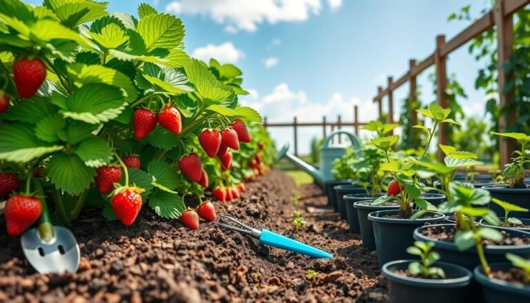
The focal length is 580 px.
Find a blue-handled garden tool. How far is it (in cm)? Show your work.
Location: (271, 238)
Edges: (216, 219), (332, 257)
Size in the image = sqrt((332 - 216)^2 + (257 - 219)^2) = 122 px
Physical size ≈ 20.7 cm
Depth = focal length * physical size / size in the image = 580 * 20.7 / 122 = 98.4 cm
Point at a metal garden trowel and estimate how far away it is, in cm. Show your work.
Location: (50, 246)
Edges: (36, 228), (71, 272)
Size in the image = sqrt((71 - 36)^2 + (272 - 228)^2) = 56 px
Physical size ≈ 7.4 cm
Depth = focal length * physical size / size in the image = 580 * 7.4 / 56 = 76.6 cm
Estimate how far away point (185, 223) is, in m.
0.95
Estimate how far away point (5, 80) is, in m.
0.80
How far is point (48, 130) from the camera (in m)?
0.77
